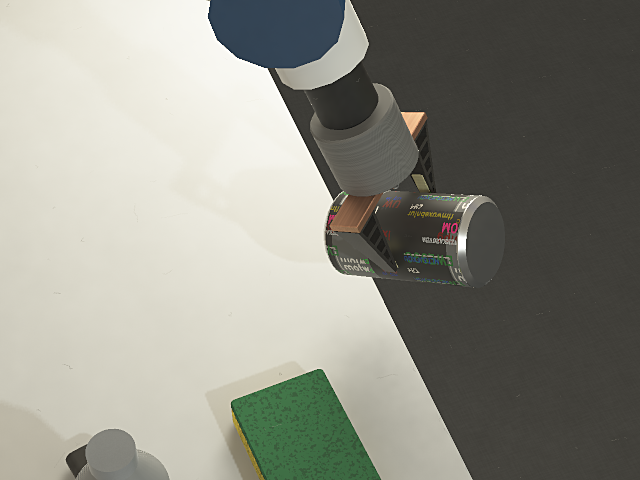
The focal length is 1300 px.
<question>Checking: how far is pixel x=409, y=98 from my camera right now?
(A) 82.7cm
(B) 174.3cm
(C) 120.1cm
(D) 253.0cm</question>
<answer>(D) 253.0cm</answer>
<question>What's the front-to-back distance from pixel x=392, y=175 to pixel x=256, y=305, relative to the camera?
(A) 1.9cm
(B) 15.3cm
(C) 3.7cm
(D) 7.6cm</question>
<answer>(B) 15.3cm</answer>
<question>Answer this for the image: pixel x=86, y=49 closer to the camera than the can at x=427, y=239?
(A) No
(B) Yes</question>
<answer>(A) No</answer>
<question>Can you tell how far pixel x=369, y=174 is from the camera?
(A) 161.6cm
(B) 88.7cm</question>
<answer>(B) 88.7cm</answer>
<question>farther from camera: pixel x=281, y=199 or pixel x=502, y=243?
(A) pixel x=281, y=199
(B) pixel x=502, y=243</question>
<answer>(A) pixel x=281, y=199</answer>
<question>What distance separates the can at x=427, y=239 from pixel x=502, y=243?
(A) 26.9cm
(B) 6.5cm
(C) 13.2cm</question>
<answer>(B) 6.5cm</answer>
